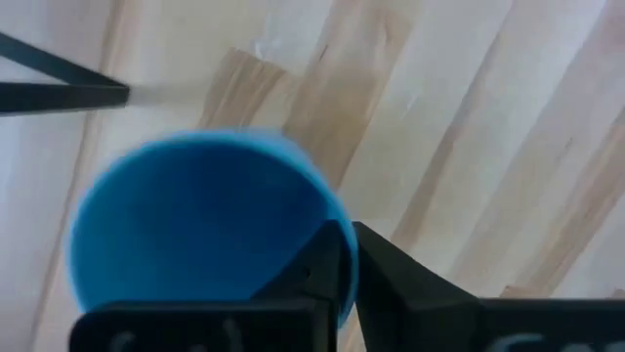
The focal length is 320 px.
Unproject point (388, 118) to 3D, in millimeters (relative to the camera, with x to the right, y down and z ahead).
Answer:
(41, -34, 177)

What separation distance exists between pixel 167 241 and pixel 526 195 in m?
0.203

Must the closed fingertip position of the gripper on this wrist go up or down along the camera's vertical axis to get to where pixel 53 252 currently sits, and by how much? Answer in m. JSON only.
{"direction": "down", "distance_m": 0.025}

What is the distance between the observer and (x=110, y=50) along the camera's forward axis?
160 millimetres

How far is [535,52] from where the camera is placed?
172 millimetres

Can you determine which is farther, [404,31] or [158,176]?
[404,31]

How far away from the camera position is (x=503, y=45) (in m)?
0.170

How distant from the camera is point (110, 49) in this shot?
0.523 feet

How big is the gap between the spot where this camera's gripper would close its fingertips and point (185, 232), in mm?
67

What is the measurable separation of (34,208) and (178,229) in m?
0.119

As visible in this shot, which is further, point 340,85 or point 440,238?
point 440,238

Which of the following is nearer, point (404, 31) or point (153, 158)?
point (153, 158)

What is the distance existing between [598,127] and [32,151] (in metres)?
0.322

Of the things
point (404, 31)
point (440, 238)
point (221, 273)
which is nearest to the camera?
point (221, 273)

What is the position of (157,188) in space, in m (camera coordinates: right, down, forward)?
(-0.055, 0.003, 0.111)

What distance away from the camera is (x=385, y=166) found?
0.185 m

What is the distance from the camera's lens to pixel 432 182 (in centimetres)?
18.9

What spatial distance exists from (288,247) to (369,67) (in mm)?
103

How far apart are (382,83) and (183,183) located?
0.114 metres

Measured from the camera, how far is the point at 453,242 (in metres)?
0.202

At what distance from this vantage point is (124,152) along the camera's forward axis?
0.174 meters

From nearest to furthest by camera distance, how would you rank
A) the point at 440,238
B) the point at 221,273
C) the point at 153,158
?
the point at 153,158 → the point at 221,273 → the point at 440,238

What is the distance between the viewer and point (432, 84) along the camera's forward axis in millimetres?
174

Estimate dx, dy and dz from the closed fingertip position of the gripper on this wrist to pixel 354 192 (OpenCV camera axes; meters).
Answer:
(0.013, -0.012, 0.079)

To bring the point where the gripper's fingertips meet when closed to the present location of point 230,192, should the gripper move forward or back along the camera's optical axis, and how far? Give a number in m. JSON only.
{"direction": "forward", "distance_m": 0.041}

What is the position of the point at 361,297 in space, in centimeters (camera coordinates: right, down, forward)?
(1.2, 3.1, 8.4)
